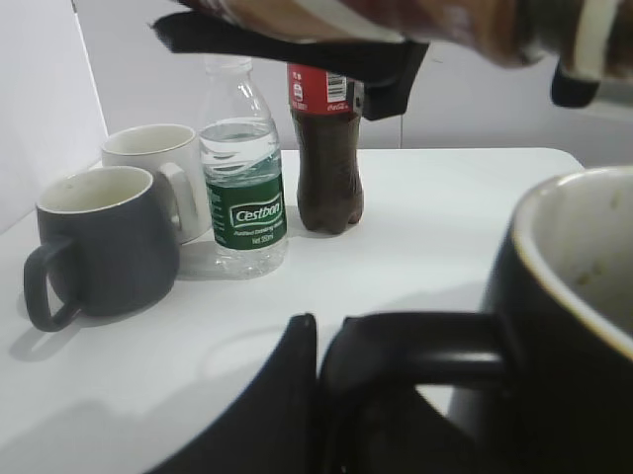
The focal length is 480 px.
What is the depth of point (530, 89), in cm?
59.3
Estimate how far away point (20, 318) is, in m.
0.347
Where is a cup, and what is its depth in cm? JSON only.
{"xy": [106, 254], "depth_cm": 31.5}
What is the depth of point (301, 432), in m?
0.071
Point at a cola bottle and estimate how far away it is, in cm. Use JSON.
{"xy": [326, 104], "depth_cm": 37.5}
